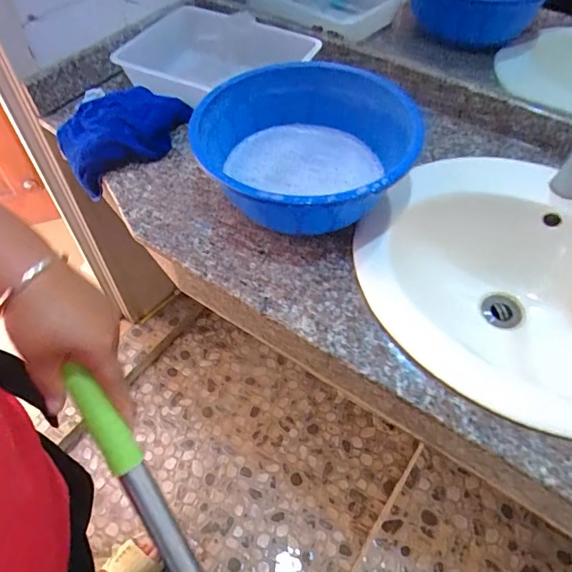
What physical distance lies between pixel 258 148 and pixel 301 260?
0.21m

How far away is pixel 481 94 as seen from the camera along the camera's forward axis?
2.449ft

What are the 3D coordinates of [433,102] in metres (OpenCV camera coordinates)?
(0.259, -0.323, 0.821)

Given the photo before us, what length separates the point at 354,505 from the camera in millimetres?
1104

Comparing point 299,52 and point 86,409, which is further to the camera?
point 299,52

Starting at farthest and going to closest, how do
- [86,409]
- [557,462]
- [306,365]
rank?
[306,365] → [557,462] → [86,409]

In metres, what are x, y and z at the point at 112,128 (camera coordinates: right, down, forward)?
(-0.268, -0.244, 0.721)

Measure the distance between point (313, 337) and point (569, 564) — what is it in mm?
790

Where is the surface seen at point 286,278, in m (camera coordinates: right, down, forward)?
(0.000, -0.009, 0.611)

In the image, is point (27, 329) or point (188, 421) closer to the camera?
point (27, 329)

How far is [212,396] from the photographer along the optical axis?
1.24 m

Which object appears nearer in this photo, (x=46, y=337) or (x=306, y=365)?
(x=46, y=337)

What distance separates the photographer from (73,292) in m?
0.35

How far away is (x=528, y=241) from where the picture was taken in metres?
0.70

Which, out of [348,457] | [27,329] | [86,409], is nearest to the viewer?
[27,329]

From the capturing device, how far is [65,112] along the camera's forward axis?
0.80 meters

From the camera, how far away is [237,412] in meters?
1.22

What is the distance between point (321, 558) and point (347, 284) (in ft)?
2.48

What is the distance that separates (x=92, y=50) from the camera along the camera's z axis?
2.651 feet

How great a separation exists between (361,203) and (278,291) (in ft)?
0.50

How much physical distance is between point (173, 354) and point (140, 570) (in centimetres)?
51.3

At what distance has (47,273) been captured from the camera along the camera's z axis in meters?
0.34

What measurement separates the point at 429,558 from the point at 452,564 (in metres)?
0.04
